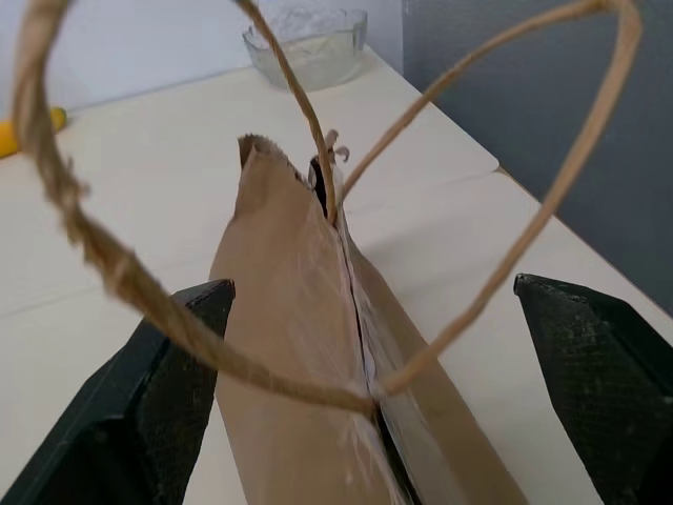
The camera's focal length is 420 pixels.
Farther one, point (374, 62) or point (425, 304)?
The farther one is point (374, 62).
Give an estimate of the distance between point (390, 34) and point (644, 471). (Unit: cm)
Close to 70.4 cm.
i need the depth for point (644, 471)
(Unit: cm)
Roughly 6.2 cm.
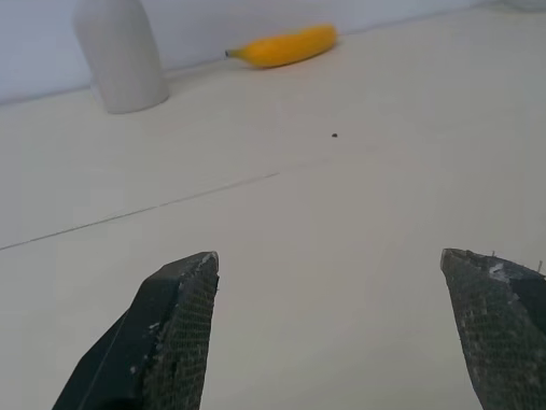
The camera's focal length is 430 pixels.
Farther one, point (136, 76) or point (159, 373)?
The farther one is point (136, 76).
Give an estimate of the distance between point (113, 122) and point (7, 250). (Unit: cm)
Close to 23.6 cm.
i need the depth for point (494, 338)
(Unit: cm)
Roughly 7.4 cm.
